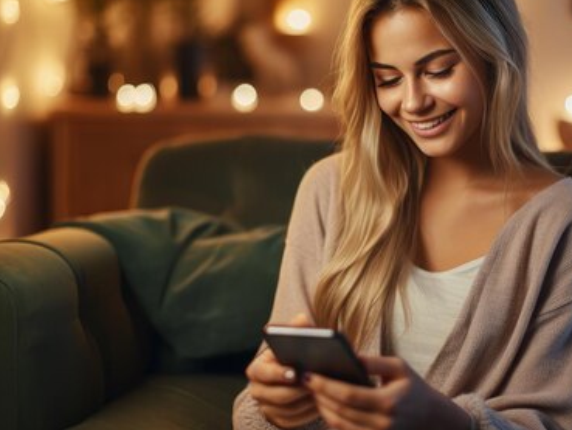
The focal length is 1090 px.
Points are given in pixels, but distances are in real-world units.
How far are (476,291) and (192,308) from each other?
0.70 m

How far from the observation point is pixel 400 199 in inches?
66.8

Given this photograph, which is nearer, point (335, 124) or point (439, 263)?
point (439, 263)

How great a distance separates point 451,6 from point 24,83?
2393 millimetres

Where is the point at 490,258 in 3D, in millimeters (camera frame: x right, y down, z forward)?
(296, 63, 1567)

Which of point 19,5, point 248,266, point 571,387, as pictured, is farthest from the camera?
point 19,5

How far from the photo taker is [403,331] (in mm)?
1618

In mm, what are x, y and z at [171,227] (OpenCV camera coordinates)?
(-231, 25, 2209)

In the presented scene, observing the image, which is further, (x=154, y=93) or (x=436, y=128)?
(x=154, y=93)

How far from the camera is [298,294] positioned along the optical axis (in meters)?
1.67

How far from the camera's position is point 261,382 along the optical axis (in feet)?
4.58

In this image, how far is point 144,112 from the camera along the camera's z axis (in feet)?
12.5

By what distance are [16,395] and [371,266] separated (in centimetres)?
59

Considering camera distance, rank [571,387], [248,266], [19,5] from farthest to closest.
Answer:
[19,5], [248,266], [571,387]

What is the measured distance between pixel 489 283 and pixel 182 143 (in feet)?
3.54

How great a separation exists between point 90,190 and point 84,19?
0.72 meters

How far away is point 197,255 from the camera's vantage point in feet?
7.01

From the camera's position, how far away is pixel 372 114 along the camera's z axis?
1.68m

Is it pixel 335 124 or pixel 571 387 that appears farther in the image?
pixel 335 124

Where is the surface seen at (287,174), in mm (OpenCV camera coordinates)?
(3, -86, 2318)

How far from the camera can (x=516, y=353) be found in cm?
152

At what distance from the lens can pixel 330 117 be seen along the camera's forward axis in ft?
12.3

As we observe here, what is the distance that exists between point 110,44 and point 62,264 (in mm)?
2554
